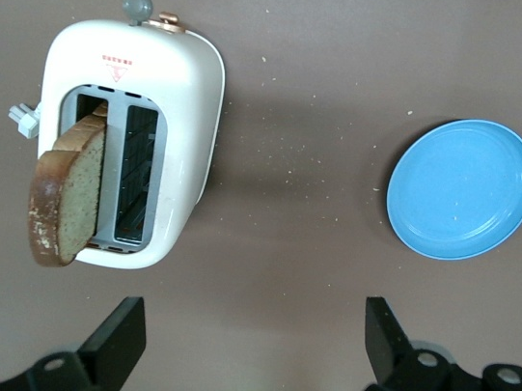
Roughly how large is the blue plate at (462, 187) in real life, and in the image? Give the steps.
Real span ≈ 19.9 cm
Edge pixels: (406, 244), (516, 134)
Apparent span = sqrt((516 - 406)^2 + (244 - 134)^2) = 156 px
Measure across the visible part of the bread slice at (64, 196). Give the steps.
Real span ≈ 10.5 cm
Edge pixels: (57, 266), (71, 127)
Apparent span = sqrt((71 - 57)^2 + (266 - 127)^2) = 140 px
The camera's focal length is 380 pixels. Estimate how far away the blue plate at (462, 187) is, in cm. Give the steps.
Distance from the camera = focal length * real span / apparent span = 380 * 19.9 / 156 = 48.5 cm
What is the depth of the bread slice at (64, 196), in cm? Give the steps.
Distance from the camera = focal length * real span / apparent span = 380 * 10.5 / 140 = 28.5 cm
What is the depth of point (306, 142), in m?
0.488
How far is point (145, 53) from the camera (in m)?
0.294
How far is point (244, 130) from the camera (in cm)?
48.2
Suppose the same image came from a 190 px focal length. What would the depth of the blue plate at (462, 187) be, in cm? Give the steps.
Distance from the camera = focal length * real span / apparent span = 190 * 19.9 / 156 = 24.2 cm
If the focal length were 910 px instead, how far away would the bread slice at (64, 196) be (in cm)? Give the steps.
Distance from the camera = focal length * real span / apparent span = 910 * 10.5 / 140 = 68.2 cm
